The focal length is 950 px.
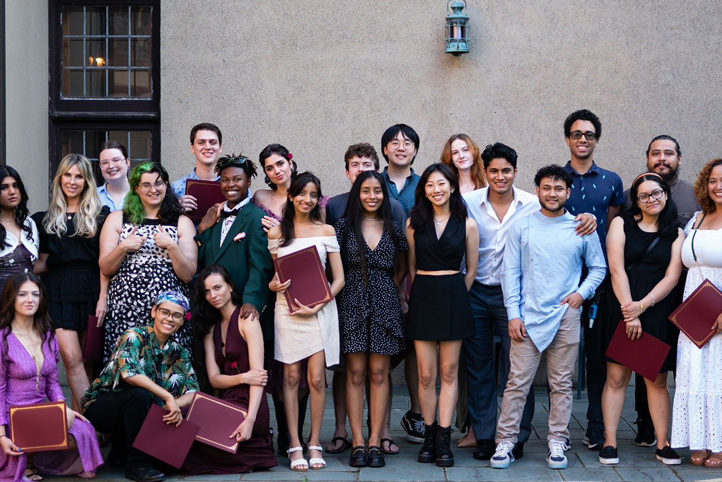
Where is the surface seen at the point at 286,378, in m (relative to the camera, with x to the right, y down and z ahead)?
(-0.42, 0.77, 5.40)

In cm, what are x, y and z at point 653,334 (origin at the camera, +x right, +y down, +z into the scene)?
(164, 53, 532)

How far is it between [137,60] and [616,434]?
15.8 feet

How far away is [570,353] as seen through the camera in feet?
17.7

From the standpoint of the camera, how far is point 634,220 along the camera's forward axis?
5414 mm

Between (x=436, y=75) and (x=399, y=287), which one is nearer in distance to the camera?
(x=399, y=287)

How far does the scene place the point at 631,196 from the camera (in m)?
5.47

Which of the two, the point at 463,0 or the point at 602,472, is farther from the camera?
the point at 463,0

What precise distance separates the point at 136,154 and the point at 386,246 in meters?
3.32

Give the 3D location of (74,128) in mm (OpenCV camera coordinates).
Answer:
(-2377, -937, 7939)

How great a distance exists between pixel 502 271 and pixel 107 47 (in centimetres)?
416

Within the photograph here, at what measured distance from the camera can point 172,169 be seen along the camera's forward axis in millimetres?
7715

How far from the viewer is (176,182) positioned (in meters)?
6.48

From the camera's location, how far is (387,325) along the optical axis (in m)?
5.35

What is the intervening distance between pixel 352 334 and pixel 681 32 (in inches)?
159

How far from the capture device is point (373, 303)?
5369 millimetres

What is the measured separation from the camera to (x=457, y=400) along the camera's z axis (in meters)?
5.91

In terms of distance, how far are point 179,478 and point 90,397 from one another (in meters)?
0.68

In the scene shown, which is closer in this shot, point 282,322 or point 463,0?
point 282,322

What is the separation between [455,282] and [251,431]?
1.40m

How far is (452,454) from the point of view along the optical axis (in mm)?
5393
